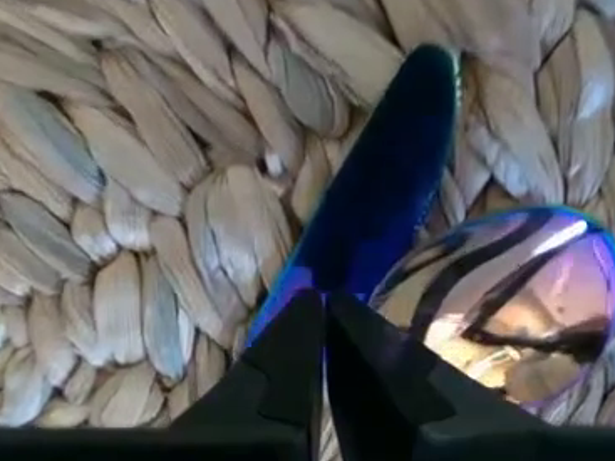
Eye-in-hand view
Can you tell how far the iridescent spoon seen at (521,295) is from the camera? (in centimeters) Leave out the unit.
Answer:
10.6
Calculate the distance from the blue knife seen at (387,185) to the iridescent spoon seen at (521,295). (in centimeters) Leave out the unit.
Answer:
3.3
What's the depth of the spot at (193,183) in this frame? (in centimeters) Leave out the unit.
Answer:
11.9
